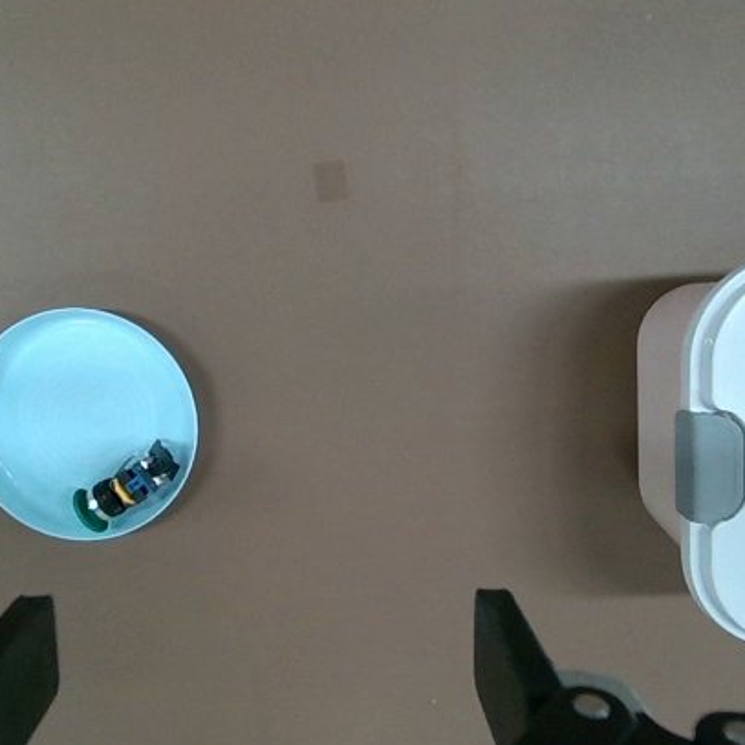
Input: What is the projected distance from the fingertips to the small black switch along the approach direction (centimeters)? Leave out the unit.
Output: 36.3
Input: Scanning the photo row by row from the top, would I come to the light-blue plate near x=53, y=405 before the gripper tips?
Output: yes
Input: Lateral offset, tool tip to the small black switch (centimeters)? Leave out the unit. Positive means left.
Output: +12.9
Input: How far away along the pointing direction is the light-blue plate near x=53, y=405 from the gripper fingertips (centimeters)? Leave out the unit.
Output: 40.2
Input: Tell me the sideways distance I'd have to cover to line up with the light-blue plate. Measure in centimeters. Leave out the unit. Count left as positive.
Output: +20.0
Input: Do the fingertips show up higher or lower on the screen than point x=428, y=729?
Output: higher
